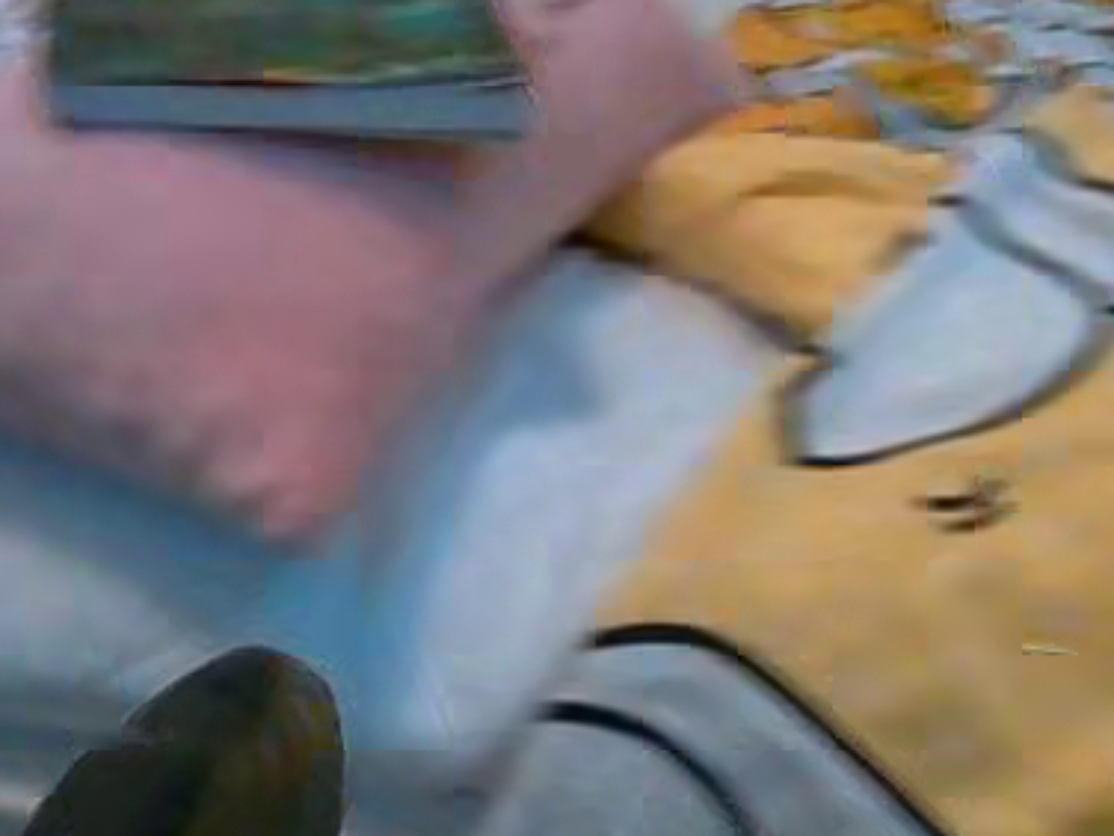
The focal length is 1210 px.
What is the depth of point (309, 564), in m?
0.392
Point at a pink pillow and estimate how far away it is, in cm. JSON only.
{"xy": [205, 312], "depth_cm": 33.5}
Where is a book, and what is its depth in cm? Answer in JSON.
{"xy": [205, 13], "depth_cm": 37.9}
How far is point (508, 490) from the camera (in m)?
0.409
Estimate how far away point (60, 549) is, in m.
0.401
